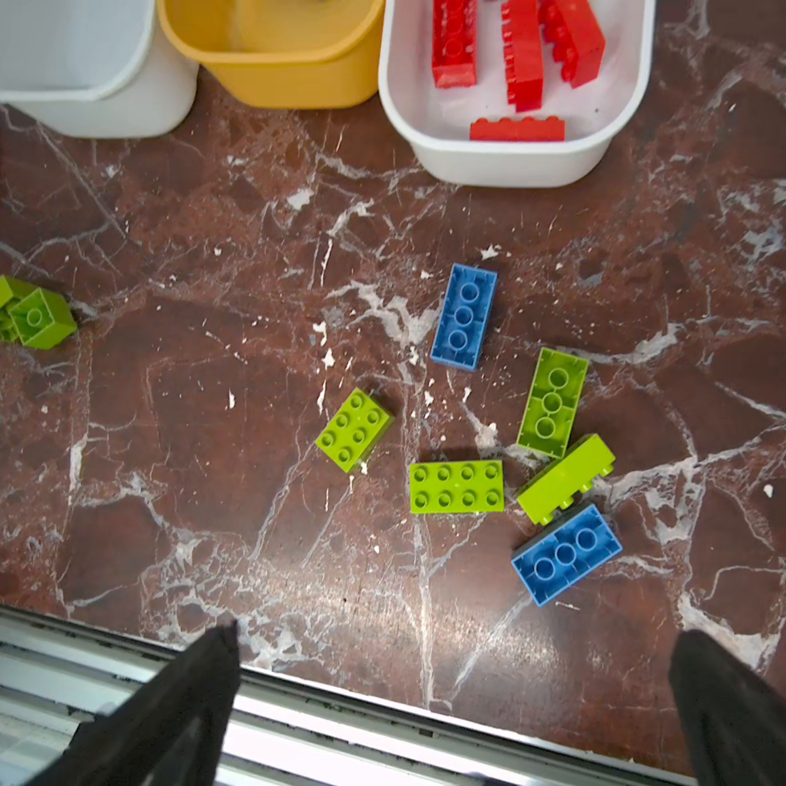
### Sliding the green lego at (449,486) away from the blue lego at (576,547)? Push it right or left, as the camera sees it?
Left.

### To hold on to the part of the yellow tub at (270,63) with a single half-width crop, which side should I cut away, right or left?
Right.

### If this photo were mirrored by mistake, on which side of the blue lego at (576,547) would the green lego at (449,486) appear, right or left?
Right.

